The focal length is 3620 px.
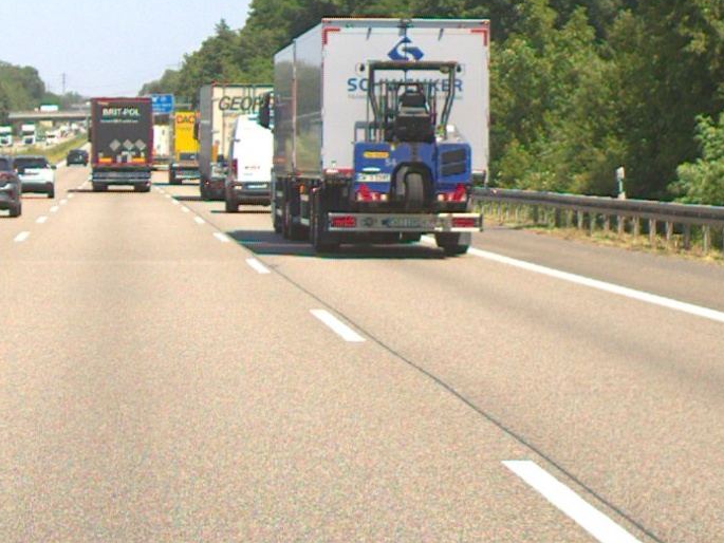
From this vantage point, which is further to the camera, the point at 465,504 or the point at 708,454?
the point at 708,454

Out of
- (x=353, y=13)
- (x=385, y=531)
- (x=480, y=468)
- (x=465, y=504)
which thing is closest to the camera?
(x=385, y=531)

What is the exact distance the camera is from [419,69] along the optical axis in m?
54.0

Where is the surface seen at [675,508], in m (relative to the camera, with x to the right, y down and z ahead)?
(1.37, 1.02, 15.92)

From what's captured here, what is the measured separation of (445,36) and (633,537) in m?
39.7

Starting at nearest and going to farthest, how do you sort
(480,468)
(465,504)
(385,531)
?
(385,531) → (465,504) → (480,468)

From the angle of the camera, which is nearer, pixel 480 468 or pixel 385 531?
pixel 385 531

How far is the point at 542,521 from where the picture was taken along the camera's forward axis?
1501cm

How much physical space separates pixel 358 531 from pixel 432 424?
5.93 m

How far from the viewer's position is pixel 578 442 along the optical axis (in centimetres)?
1943

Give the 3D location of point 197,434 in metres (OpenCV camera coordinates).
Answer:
(-0.90, 0.88, 19.72)

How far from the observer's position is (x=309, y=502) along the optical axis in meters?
16.1

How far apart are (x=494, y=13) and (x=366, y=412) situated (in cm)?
3322

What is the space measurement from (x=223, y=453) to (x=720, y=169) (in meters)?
52.9

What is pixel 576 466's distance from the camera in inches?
703

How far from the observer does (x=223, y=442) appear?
19.3 meters

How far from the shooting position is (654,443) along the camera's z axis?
1948cm

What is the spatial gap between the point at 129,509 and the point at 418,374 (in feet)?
32.3

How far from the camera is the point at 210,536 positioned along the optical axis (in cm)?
1449

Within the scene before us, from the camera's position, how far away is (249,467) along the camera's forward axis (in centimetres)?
1771

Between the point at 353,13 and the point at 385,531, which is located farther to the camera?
the point at 353,13

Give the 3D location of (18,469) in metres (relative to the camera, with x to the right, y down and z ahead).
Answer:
(-1.66, 0.95, 17.50)

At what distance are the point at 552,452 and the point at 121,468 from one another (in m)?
2.55
